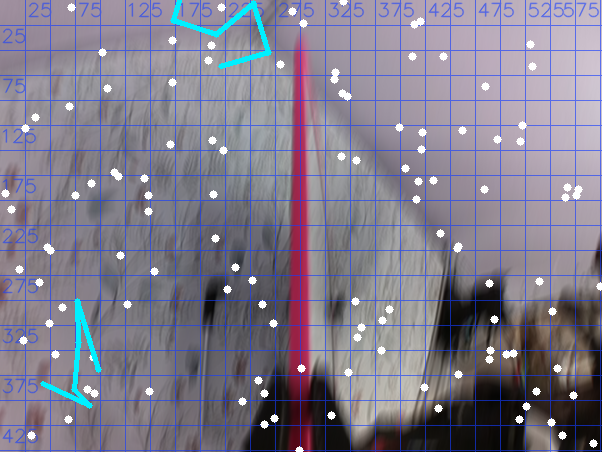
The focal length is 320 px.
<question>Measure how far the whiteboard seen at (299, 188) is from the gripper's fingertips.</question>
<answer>70 millimetres</answer>
